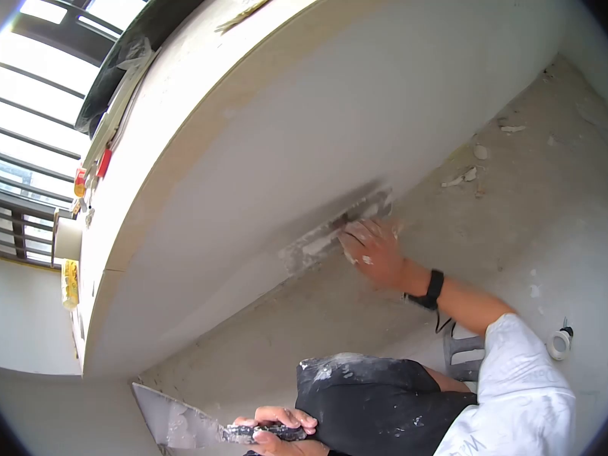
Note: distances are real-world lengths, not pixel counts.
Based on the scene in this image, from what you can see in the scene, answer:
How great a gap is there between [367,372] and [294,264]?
21.6 cm

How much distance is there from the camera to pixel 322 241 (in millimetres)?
397

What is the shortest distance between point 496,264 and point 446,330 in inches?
8.17

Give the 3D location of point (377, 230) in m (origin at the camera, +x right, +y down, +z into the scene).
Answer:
(0.113, 0.004, 0.349)

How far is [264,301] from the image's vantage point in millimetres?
738

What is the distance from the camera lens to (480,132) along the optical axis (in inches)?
18.46

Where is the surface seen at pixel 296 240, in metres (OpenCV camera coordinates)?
(-0.012, 0.020, 0.371)

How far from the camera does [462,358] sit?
380 mm

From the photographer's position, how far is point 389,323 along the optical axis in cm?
54.5

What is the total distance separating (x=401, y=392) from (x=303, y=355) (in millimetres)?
499

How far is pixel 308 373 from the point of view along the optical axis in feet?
0.902

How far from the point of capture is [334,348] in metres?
0.610

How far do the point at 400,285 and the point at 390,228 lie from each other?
0.098 meters

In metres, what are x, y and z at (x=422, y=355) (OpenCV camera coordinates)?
(0.310, 0.335, 0.489)

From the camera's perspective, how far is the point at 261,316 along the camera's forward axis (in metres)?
0.727

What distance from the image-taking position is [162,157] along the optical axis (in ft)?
0.525
